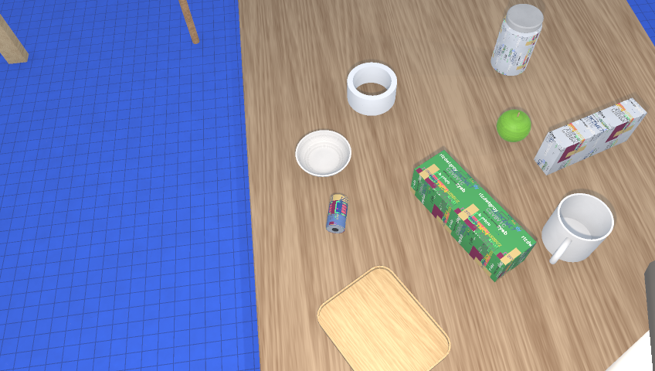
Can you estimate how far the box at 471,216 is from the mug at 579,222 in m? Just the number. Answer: 0.22
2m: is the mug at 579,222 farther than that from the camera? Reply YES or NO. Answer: NO
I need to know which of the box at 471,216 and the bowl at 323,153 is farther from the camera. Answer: bowl
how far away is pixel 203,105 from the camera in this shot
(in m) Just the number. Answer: 1.96
